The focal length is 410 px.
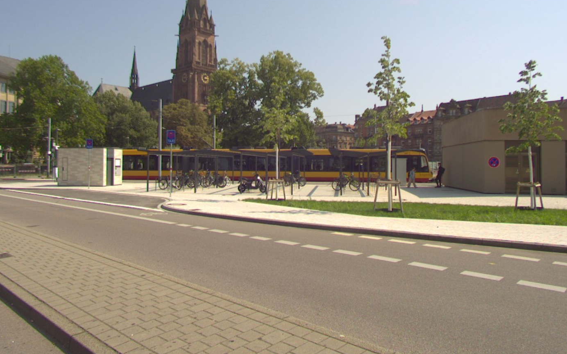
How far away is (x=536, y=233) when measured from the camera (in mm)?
9148

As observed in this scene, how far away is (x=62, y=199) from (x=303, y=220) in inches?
636

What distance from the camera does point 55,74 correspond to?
69.9 m

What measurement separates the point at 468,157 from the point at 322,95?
44.0 meters

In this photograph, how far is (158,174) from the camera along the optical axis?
41.5 m

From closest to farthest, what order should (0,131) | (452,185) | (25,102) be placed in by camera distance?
(452,185) < (0,131) < (25,102)

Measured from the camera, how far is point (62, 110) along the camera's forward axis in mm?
69481

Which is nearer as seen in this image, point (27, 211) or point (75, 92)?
point (27, 211)

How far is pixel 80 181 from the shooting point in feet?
98.9

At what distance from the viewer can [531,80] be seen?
50.7 feet

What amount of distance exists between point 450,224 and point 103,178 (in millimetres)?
26065

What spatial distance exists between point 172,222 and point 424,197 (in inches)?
610

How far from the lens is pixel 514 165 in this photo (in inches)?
880

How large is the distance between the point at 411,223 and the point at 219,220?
5364 millimetres

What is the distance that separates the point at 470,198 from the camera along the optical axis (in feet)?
69.1

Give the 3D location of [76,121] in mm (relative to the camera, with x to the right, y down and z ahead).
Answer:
(-36815, -9582, 71476)

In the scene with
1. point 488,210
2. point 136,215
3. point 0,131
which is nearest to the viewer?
point 136,215

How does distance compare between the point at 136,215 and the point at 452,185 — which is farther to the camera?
the point at 452,185

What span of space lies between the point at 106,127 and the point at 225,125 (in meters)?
24.5

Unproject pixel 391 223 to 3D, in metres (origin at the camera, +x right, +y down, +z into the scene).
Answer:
(2.83, 1.18, 10.85)

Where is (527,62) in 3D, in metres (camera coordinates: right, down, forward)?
(9.35, -4.26, 15.59)

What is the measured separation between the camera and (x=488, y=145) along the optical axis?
22.3m
